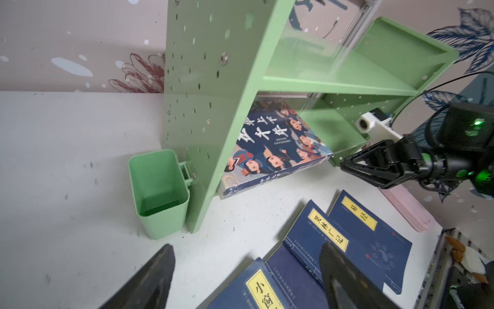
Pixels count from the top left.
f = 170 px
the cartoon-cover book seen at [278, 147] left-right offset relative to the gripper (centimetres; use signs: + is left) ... -5.7
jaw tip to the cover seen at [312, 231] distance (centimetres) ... 32.3
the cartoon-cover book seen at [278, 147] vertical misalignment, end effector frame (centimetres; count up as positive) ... -3.6
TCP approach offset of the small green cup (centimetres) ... 18.1
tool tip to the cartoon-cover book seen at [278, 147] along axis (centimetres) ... 19.6
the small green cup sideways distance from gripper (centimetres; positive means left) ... 14.0
